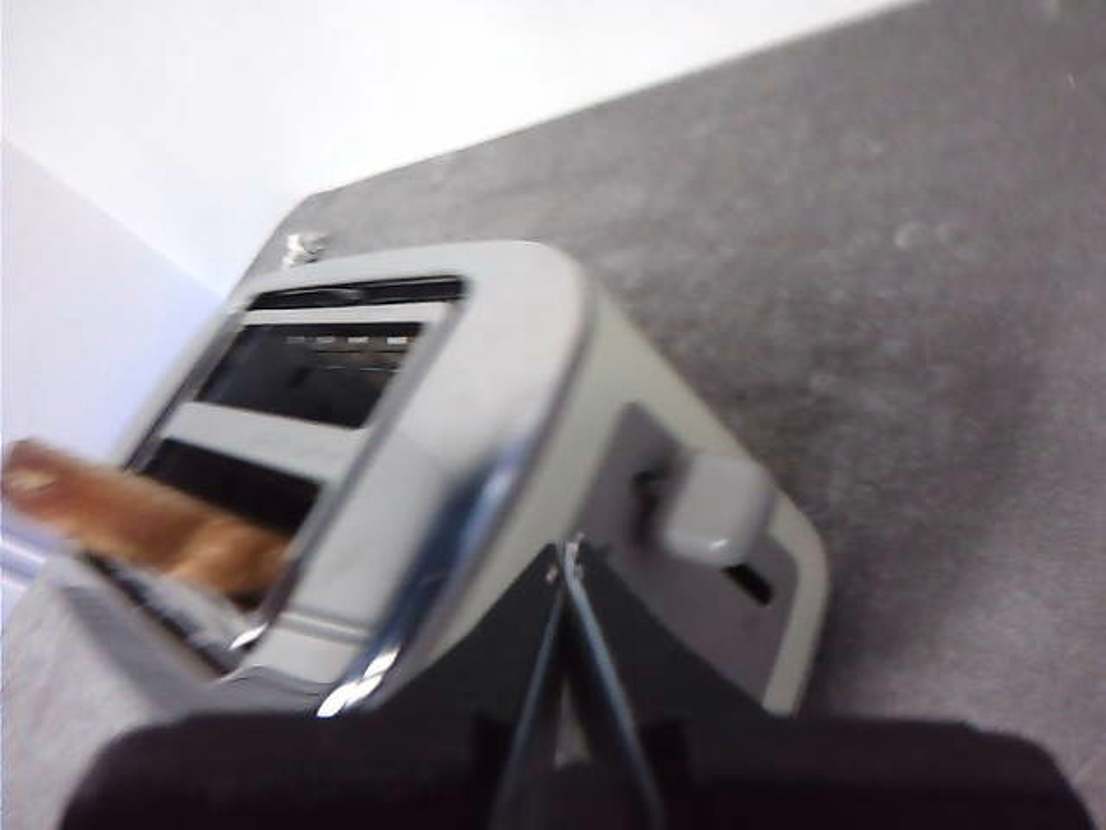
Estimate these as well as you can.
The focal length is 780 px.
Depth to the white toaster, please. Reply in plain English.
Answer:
19.4 centimetres or so.
